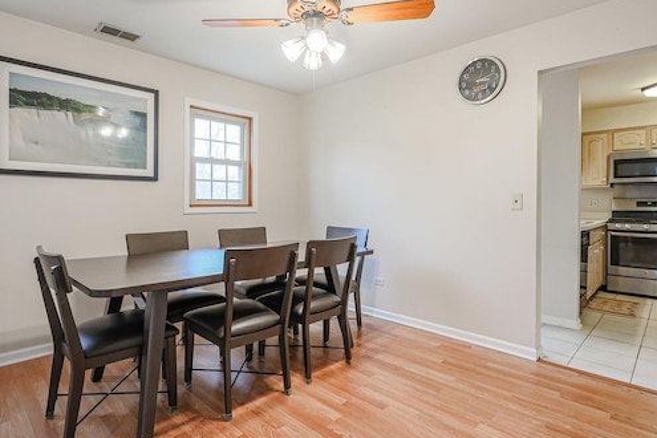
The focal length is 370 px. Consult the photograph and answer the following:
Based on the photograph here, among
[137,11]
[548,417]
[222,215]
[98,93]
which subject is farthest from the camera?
[222,215]

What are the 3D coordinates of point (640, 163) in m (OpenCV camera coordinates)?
(3.86, -0.69, 4.71)

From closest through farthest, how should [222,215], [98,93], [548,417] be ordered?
[548,417], [98,93], [222,215]

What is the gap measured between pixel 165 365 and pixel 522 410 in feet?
6.53

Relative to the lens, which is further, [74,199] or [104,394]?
[74,199]

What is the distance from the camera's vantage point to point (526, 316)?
2798mm

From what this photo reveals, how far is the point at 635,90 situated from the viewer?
421cm

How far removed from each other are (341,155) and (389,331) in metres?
1.84

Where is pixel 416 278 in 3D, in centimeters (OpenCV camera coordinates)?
(79, 53, 343)

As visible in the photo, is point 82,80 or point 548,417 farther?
point 82,80

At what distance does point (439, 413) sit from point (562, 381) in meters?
0.97

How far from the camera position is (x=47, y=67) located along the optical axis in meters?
2.60

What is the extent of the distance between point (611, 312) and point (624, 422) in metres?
2.37

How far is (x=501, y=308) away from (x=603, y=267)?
275 centimetres

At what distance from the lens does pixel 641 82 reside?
3.93m

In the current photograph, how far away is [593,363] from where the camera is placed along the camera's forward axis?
8.98ft

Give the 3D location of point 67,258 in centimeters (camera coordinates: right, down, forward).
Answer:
(-196, 29, 275)

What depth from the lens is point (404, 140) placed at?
3.46 m

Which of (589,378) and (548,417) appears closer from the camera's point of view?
(548,417)

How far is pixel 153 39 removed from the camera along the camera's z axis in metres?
2.86

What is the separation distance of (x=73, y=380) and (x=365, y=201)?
2769mm

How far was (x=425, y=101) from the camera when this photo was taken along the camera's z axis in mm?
3292

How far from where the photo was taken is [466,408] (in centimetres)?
213
